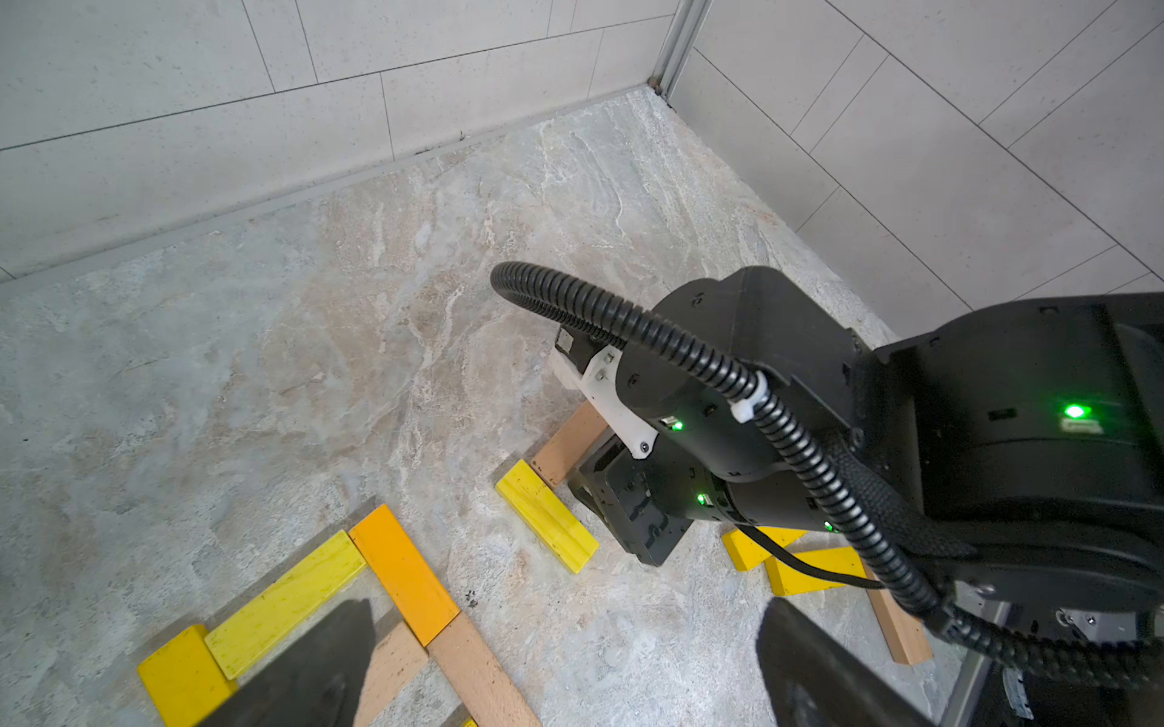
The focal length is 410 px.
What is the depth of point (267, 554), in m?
0.27
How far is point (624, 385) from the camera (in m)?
0.16
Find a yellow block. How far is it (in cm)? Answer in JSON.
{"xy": [260, 624], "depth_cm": 24.8}
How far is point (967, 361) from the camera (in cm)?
14.0
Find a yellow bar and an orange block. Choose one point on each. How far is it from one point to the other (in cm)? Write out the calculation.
Yellow bar: at (547, 516), depth ≈ 31.8 cm
Orange block: at (422, 599), depth ≈ 27.2 cm
Gap across the image ≈ 9.0 cm
Depth gap = 31.8 - 27.2 = 4.6 cm
Distance = √(gap across the image² + depth gap²) = √(9.0² + 4.6²) = 10.1 cm
